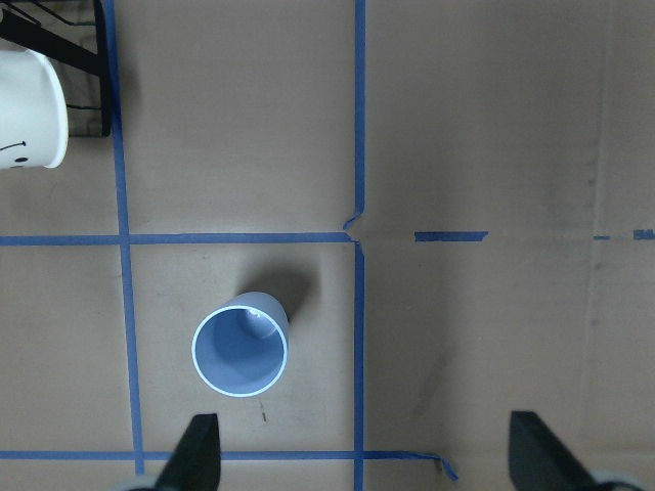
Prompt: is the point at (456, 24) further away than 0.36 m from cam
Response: yes

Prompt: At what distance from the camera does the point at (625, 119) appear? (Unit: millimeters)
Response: 462 mm

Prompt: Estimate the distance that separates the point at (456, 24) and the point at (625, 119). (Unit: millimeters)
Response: 190 mm

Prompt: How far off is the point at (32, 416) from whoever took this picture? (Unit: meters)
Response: 0.510 m

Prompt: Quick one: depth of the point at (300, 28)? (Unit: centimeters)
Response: 45.2 cm

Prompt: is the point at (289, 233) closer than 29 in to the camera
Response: yes

